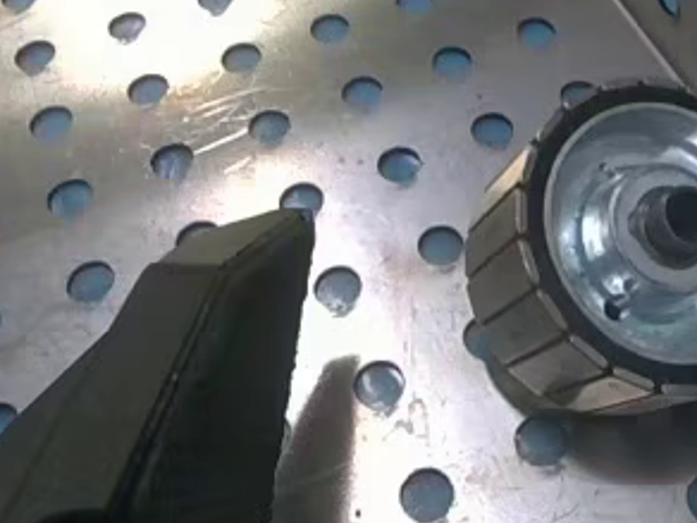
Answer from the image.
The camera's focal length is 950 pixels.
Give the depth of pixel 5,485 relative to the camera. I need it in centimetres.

6.9 centimetres

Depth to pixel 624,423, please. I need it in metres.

0.116 metres

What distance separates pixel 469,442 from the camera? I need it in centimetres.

11.8 centimetres

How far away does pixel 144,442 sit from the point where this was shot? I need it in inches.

2.7 inches

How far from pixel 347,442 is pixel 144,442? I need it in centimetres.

5.3 centimetres

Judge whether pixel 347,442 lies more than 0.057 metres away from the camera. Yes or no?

Yes

